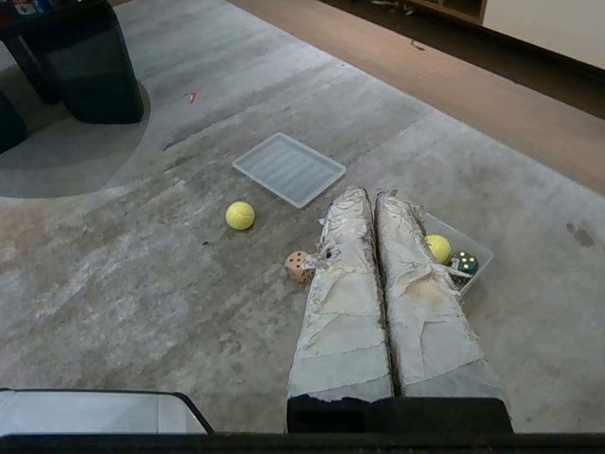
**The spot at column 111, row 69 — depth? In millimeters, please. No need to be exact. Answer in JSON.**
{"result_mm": 1197}

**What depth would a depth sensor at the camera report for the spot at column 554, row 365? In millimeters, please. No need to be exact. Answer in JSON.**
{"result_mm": 690}

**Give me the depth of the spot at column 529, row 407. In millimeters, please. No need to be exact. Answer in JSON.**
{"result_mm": 653}

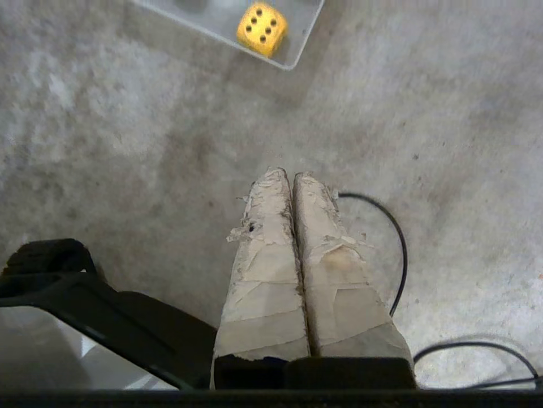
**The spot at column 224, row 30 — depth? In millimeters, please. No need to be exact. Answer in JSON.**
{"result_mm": 494}

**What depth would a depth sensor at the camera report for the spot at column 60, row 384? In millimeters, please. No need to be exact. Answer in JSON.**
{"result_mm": 325}

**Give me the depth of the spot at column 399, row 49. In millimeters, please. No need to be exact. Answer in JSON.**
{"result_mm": 495}

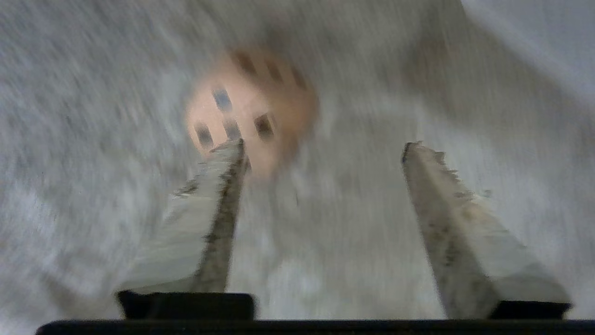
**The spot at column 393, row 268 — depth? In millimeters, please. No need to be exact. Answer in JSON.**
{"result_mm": 222}

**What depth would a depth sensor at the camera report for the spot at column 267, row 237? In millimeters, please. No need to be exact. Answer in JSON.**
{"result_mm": 238}

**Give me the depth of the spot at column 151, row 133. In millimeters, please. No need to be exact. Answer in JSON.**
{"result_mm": 219}

